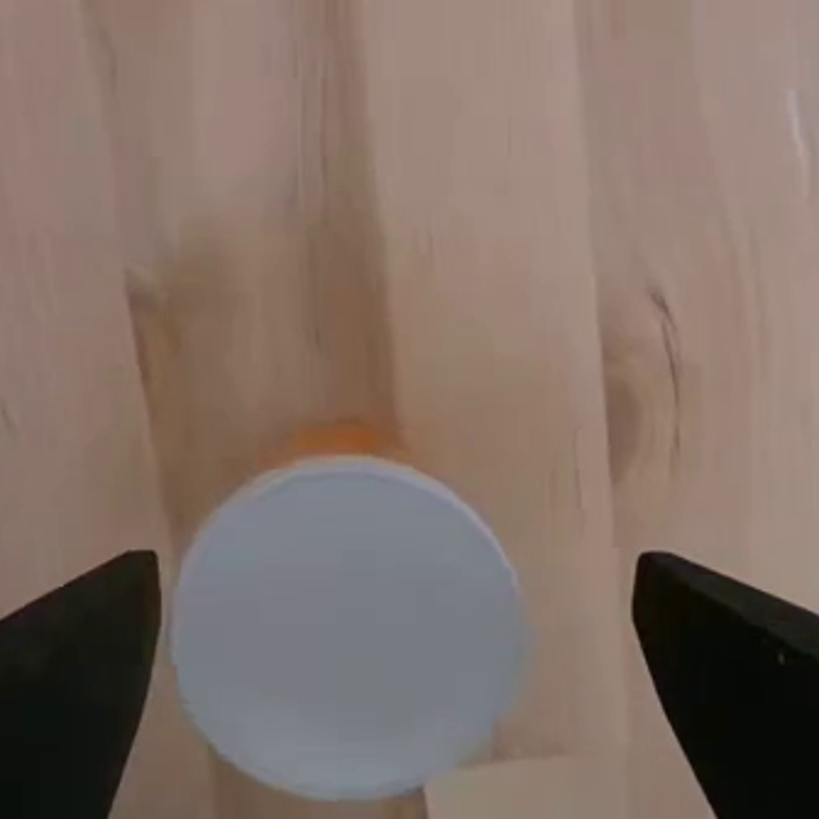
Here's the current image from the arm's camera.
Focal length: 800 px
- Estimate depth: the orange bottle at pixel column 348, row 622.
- 9.8 cm.
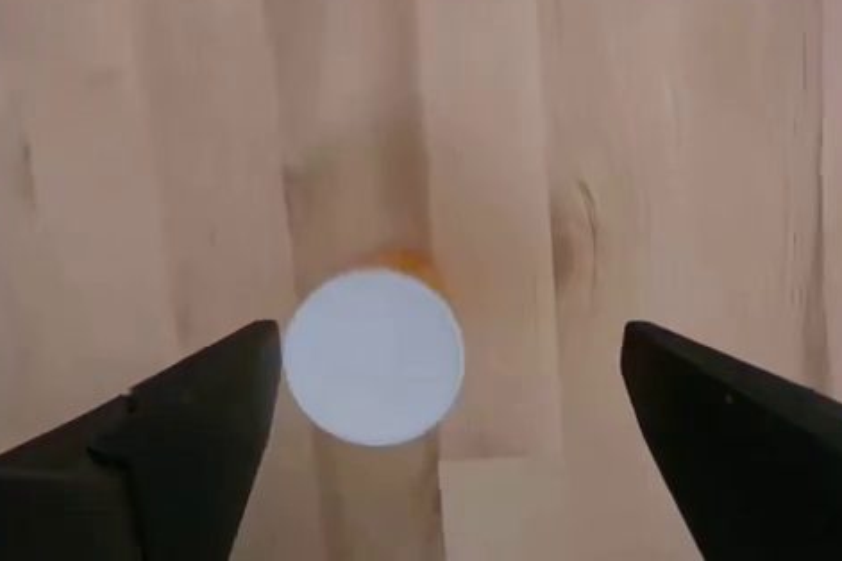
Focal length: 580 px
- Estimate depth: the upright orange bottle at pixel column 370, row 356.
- 14.3 cm.
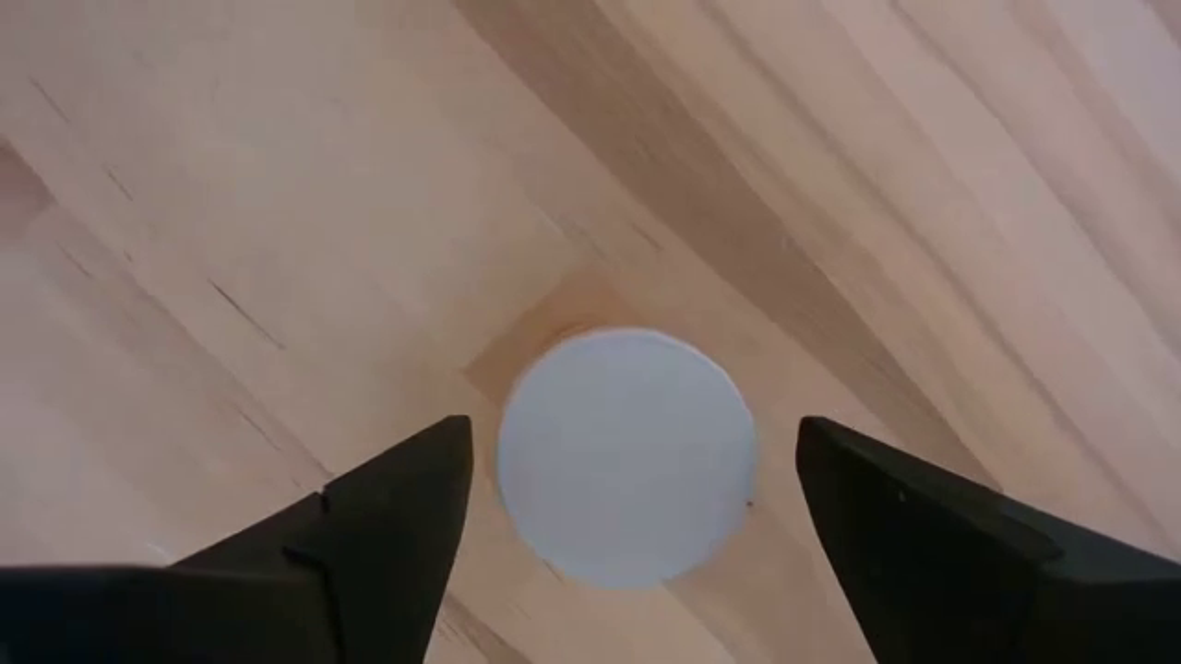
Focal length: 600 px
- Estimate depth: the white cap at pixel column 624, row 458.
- 10.0 cm.
